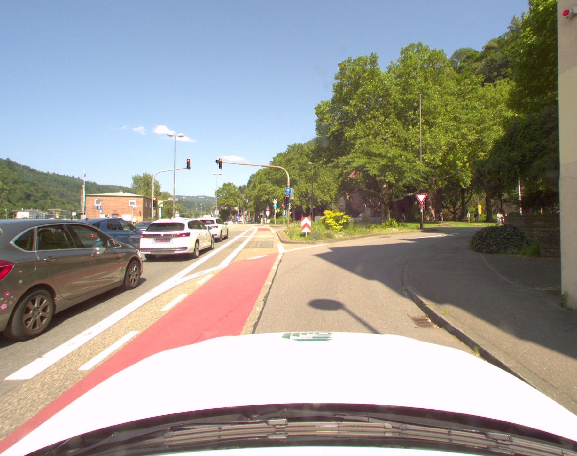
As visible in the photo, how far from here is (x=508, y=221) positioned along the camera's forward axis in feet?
41.4

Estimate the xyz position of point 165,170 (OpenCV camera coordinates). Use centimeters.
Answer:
(-1033, -476, 2647)

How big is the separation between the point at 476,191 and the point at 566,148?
1060 cm

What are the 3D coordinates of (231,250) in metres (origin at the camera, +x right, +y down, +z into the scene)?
(-2.46, 0.96, 13.77)

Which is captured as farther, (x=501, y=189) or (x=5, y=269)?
(x=501, y=189)

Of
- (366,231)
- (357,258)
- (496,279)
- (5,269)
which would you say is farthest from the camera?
(366,231)

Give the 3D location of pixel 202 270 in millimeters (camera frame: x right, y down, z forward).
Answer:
(-2435, 1184, 9095)

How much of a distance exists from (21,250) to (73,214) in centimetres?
4310

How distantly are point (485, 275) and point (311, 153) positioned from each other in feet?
118

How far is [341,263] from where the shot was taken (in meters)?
9.44

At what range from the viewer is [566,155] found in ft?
13.8

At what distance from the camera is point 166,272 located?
29.3ft

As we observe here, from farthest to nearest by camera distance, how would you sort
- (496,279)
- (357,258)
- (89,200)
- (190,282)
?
(89,200), (357,258), (190,282), (496,279)

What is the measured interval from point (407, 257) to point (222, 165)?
1924 centimetres

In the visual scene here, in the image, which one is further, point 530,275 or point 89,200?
point 89,200

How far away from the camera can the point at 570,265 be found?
13.8ft

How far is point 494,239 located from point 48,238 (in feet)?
37.8

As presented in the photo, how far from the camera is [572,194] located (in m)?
4.17

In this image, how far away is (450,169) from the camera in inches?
1525

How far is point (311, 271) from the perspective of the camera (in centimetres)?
852

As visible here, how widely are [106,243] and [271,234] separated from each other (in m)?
19.5

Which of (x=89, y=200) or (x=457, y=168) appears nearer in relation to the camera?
(x=457, y=168)

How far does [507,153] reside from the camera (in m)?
12.5
